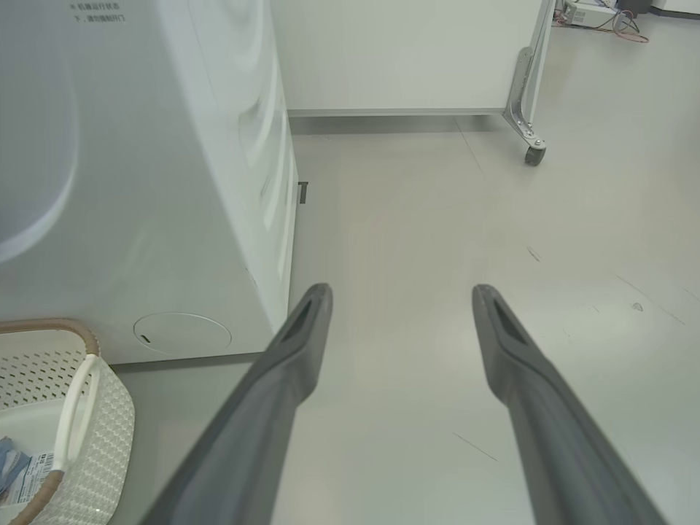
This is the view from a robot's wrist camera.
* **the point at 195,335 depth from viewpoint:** 0.454 m.
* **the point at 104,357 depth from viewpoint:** 0.479 m.
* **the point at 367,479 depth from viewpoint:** 0.406 m.
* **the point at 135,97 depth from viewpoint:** 0.242 m.
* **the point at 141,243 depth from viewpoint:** 0.336 m.
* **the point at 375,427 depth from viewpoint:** 0.447 m.
